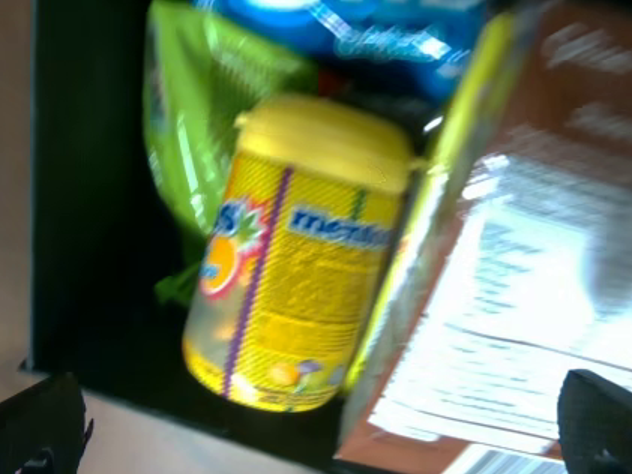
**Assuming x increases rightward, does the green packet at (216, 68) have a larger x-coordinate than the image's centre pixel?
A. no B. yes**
A. no

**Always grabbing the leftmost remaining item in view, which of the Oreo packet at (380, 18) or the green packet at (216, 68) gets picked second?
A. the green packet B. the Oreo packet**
B. the Oreo packet

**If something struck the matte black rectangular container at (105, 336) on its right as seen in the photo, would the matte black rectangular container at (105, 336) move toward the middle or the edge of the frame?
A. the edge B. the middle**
A. the edge

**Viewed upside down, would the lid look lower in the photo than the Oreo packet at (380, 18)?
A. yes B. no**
B. no

